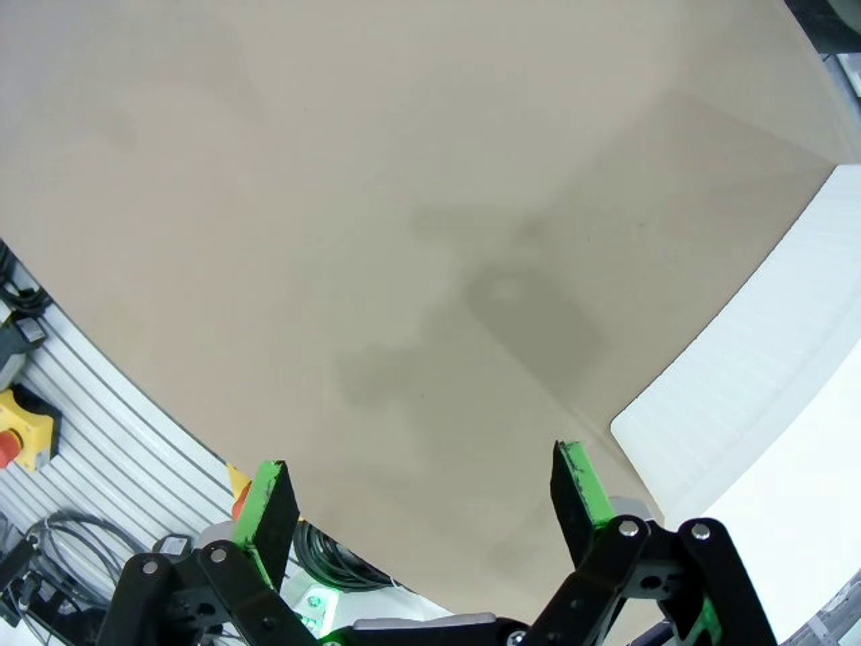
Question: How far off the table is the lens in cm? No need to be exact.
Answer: 31 cm

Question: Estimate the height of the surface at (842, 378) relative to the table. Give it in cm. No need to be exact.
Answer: 14 cm

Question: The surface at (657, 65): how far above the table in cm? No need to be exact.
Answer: 0 cm

